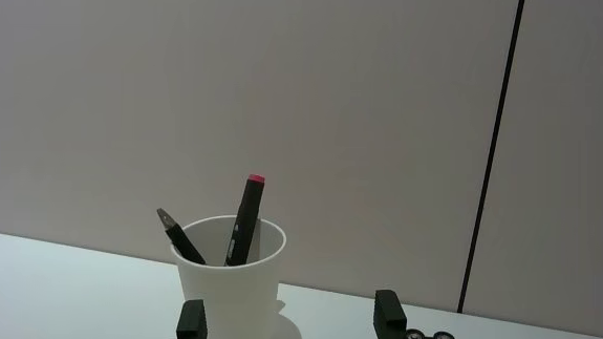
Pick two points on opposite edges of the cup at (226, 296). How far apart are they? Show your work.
Physical span ≈ 7.0 cm
Edges: (182, 291), (275, 303)
Span in pixels = √((275 - 182)² + (303 - 291)²) = 94 px
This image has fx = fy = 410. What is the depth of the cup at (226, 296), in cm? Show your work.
Distance = focal length · physical span / span in pixels = 410 · 7.0 / 94 = 30.5 cm
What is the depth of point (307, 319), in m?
0.404
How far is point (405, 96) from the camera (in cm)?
35.4
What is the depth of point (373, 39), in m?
0.344
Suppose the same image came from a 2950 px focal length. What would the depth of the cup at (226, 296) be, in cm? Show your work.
Distance = focal length · physical span / span in pixels = 2950 · 7.0 / 94 = 219.7 cm
